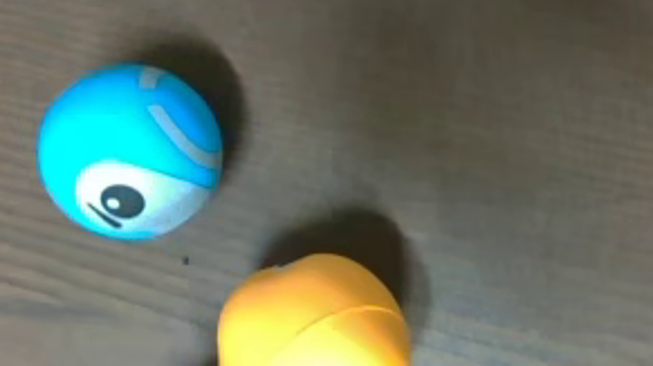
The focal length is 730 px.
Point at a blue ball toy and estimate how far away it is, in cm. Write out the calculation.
Location: (131, 147)
Opposite edges: (39, 152), (221, 152)
Size in the image = 221 - 39 = 182 px
Physical size ≈ 5.6 cm
Depth = focal length * physical size / size in the image = 730 * 5.6 / 182 = 22.5 cm
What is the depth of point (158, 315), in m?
0.278
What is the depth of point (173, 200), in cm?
23.5
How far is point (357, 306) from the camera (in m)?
0.222
